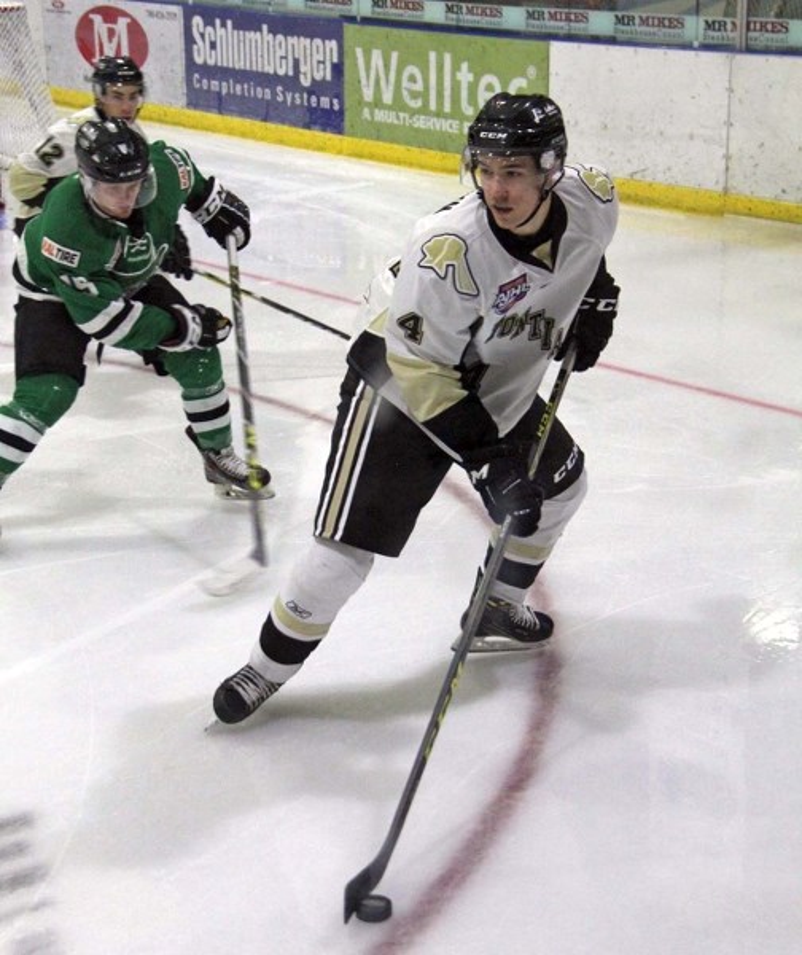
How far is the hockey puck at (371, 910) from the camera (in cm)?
214.6
